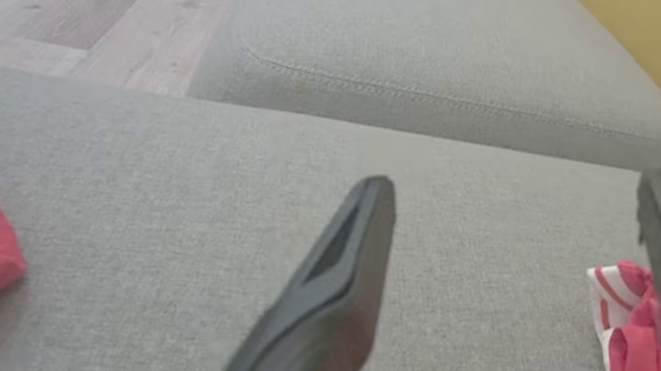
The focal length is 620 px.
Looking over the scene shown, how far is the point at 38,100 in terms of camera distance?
41.6 cm

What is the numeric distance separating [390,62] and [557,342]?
0.39m

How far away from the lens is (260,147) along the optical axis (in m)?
0.40

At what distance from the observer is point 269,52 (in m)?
0.61

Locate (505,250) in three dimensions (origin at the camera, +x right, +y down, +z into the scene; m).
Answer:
(0.095, 0.036, 0.333)

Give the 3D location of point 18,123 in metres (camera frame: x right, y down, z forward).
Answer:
(-0.162, -0.035, 0.385)

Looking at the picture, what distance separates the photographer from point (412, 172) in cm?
39.9

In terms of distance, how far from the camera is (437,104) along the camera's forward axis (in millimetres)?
603

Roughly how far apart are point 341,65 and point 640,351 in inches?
16.95

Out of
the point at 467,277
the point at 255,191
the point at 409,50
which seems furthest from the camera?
the point at 409,50

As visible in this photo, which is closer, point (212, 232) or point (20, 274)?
point (20, 274)

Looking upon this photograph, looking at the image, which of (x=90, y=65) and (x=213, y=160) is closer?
(x=213, y=160)

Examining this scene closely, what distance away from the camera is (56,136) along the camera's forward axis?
37.7 cm

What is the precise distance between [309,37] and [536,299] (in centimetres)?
40.2

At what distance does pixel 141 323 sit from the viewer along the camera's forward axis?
269 millimetres

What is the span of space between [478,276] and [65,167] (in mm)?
212

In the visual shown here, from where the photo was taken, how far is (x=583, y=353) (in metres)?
0.27

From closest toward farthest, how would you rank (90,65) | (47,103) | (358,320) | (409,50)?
(358,320), (47,103), (409,50), (90,65)

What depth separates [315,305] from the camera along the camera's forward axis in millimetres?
83

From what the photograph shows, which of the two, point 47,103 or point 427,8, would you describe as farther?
point 427,8

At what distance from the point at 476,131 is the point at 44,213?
397 millimetres

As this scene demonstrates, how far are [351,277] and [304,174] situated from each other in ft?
0.96

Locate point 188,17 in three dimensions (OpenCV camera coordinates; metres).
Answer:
(-0.303, -0.373, 1.475)
